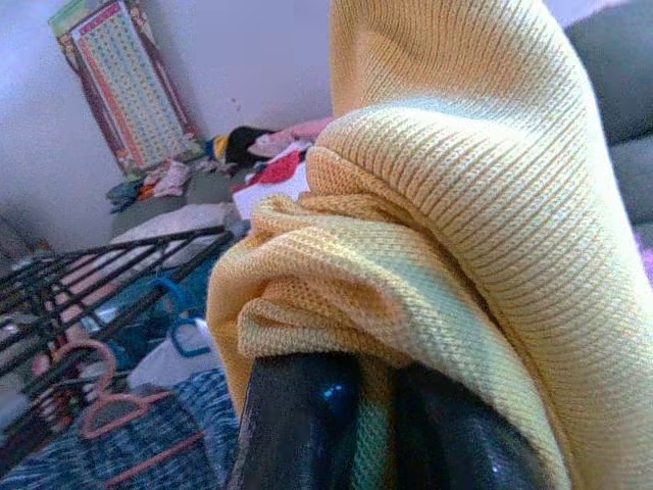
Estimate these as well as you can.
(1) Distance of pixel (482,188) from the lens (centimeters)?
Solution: about 6.2 cm
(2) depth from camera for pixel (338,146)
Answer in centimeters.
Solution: about 7.1 cm
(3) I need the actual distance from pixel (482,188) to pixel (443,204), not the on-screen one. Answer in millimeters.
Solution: about 6 mm
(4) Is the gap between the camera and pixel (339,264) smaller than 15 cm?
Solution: yes
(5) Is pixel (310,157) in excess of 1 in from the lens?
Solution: yes
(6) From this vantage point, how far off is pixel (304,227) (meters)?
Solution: about 0.067 m
